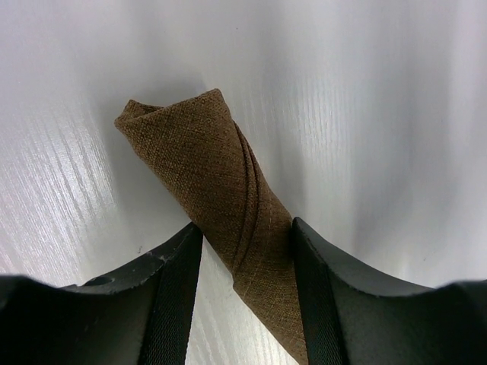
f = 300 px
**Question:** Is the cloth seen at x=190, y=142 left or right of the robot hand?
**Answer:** Left.

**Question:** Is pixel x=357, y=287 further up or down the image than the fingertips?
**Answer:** Down.

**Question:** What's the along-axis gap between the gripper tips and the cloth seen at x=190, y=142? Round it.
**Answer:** 0.01 m.

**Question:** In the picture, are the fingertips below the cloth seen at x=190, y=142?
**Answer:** Yes.

